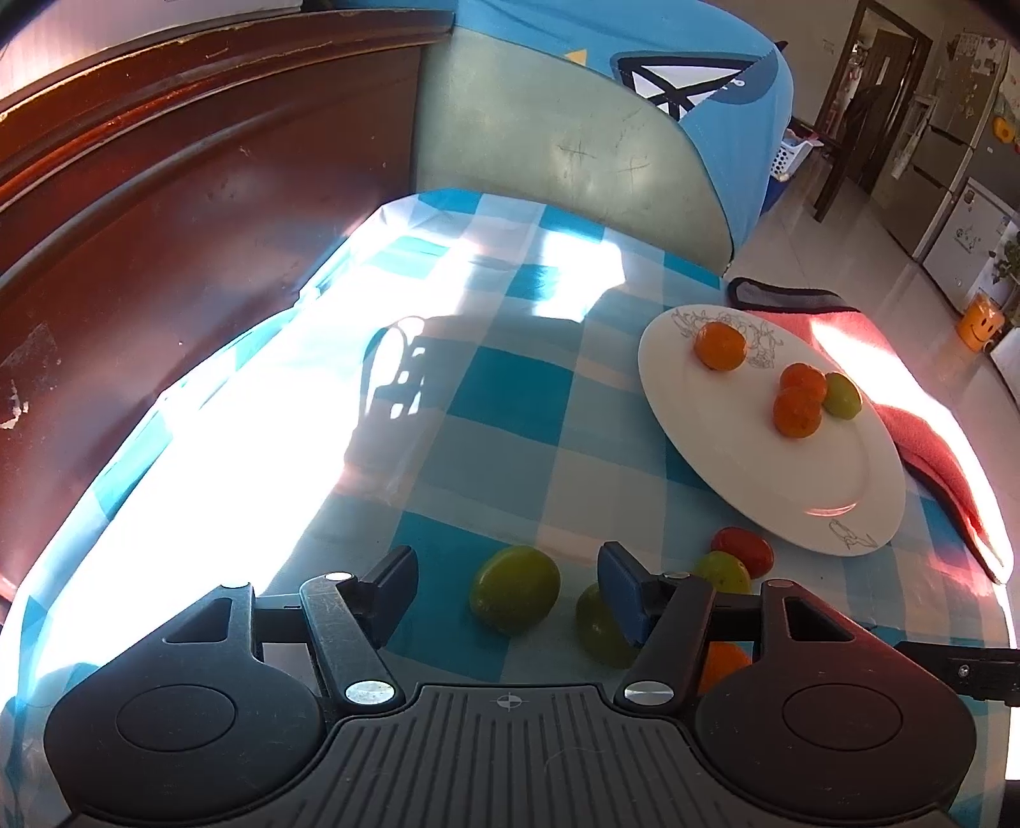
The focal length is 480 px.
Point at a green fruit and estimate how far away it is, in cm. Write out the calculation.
Pixel: (515, 588)
Edges: (491, 625), (539, 550)
Size in the image = sqrt((539 - 491)**2 + (625 - 550)**2) = 89 px
Physical size ~ 3.1 cm
Distance from the camera = focal length * physical size / size in the image = 480 * 3.1 / 89 = 16.7 cm
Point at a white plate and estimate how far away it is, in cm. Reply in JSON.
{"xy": [830, 493], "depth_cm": 23.2}
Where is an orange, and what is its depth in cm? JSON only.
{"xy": [720, 346], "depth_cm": 27.0}
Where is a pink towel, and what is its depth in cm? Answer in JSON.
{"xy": [908, 423], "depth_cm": 27.1}
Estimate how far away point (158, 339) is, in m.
0.175
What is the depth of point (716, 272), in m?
0.403
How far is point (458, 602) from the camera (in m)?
0.173
